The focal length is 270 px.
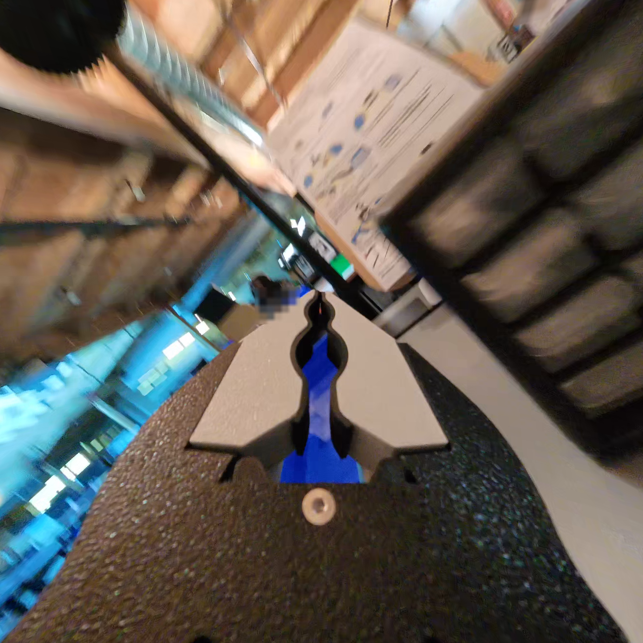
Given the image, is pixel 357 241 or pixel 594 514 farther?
pixel 357 241

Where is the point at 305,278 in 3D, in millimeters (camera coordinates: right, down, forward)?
(-107, -299, 1858)

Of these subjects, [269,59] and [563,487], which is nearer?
[563,487]

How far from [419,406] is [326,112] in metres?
0.616

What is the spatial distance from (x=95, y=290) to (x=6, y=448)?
263.6cm

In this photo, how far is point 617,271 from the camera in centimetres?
13.9

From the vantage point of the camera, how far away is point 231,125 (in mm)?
3178

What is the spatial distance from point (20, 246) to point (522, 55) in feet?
15.203

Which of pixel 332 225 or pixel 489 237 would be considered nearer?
pixel 489 237

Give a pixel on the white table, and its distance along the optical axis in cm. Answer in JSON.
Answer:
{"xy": [487, 400], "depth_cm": 27.3}

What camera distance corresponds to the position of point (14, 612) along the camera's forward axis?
11.207 ft

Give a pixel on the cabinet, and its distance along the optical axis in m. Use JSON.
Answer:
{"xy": [543, 243], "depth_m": 0.135}

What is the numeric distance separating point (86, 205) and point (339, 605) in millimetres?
4716

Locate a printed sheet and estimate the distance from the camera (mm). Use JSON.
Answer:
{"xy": [365, 139], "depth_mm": 472}

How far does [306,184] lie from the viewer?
52.5 cm

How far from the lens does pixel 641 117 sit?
0.383 feet

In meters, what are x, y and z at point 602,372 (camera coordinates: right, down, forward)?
(0.163, 0.030, 0.157)

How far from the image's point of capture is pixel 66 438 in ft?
14.857

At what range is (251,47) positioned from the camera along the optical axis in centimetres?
337.9

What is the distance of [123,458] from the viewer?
6.1cm
